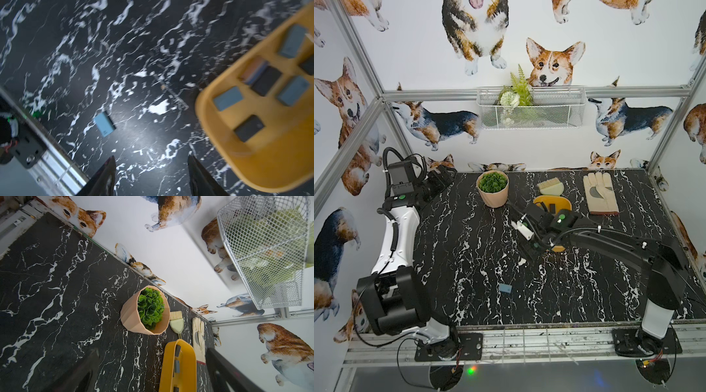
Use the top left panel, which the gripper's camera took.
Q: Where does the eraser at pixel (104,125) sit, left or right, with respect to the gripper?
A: left
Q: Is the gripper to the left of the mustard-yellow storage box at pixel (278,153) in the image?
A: Yes.
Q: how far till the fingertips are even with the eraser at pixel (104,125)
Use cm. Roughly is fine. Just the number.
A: 12
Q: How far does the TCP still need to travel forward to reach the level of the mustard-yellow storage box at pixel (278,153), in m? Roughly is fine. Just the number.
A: 0.06
